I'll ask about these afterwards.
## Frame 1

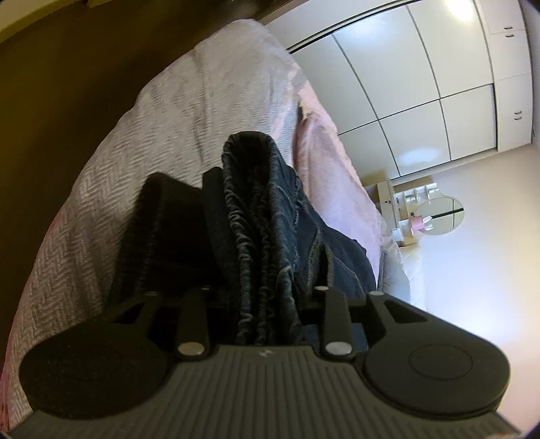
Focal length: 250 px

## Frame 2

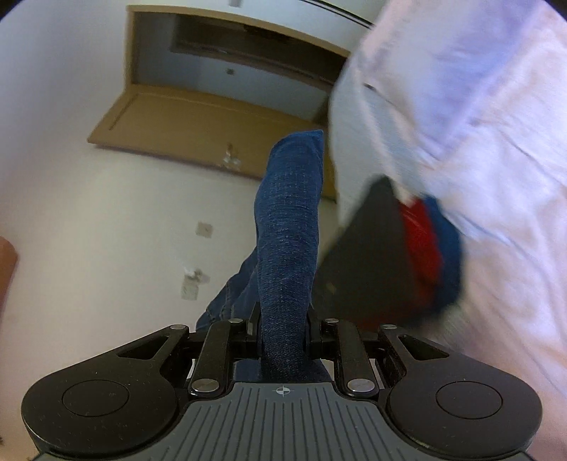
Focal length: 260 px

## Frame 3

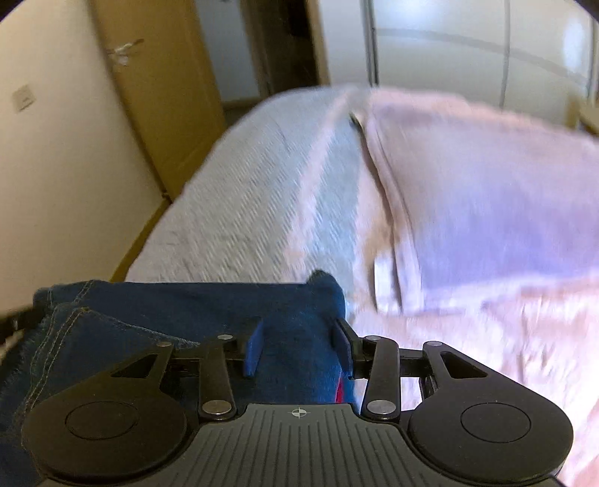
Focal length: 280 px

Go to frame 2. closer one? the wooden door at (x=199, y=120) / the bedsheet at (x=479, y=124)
The closer one is the bedsheet.
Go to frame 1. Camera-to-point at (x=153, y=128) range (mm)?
Its depth is about 321 millimetres.
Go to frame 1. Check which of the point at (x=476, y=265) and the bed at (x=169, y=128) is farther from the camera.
Probably the point at (x=476, y=265).
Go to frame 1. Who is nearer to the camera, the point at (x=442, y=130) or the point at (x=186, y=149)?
The point at (x=186, y=149), I think.
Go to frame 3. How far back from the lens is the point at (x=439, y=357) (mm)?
78 millimetres from the camera.
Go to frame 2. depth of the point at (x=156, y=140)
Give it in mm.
Looks like 1583 millimetres.
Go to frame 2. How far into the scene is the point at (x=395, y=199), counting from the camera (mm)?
It's 398 millimetres away.
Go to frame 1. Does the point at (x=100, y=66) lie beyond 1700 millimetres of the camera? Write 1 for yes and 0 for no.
0
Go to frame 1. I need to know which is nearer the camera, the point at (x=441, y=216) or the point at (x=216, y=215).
the point at (x=216, y=215)
